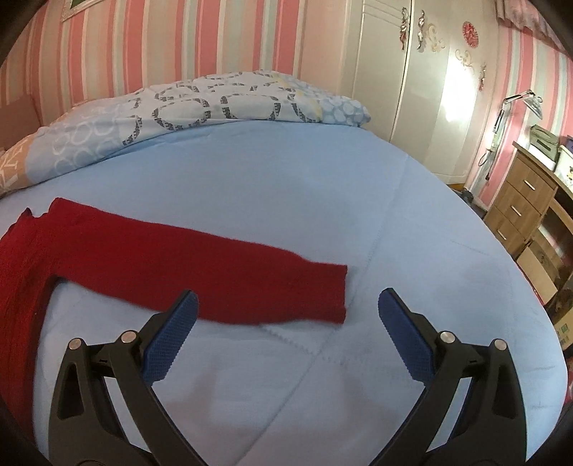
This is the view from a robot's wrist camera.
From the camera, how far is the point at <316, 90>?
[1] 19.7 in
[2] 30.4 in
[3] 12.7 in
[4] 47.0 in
[2] 30.4 in
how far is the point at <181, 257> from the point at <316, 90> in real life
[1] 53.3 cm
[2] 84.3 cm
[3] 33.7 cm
[2] 84.3 cm
